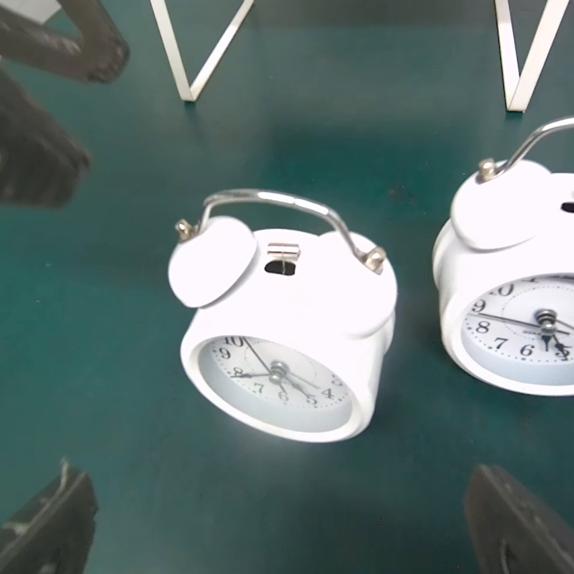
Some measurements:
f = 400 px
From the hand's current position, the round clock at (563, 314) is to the right.
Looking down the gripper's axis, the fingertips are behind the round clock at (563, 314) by 78 mm.
